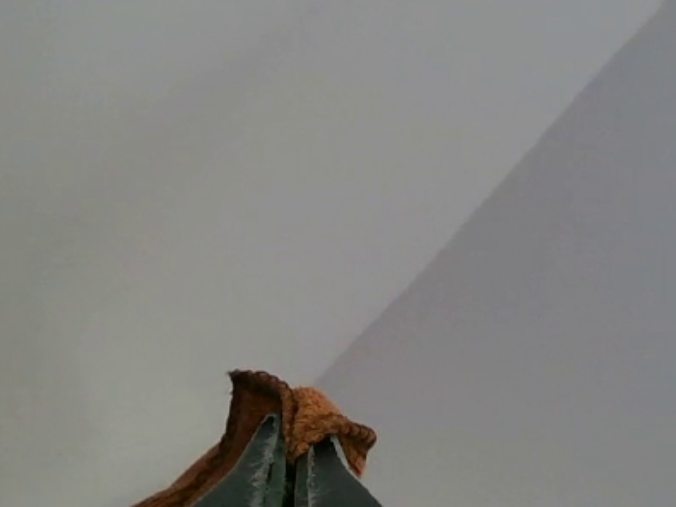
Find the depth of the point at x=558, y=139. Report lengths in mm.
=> 649 millimetres
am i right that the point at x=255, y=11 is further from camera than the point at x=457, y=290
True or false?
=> False
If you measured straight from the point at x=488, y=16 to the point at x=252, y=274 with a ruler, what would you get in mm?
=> 292 millimetres
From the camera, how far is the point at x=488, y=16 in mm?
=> 564 millimetres
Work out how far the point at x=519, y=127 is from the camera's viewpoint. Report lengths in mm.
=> 677 millimetres
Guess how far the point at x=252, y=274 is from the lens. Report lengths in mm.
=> 586 millimetres
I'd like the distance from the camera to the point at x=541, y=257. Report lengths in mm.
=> 657 millimetres
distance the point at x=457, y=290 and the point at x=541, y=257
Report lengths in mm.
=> 96 millimetres
